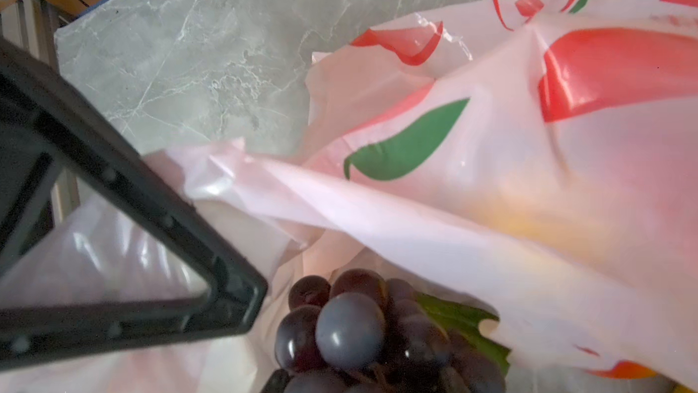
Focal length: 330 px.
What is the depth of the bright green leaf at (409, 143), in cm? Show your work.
True span: about 1.1 cm
Edge pixels: (402, 130), (420, 163)
Span in pixels = sqrt((420 - 402)^2 + (163 - 130)^2) = 38 px
Depth = focal length * true span / span in pixels = 330 * 1.1 / 38 = 9.6 cm
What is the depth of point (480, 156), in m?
0.092
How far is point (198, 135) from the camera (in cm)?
28.6
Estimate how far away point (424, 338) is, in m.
0.085
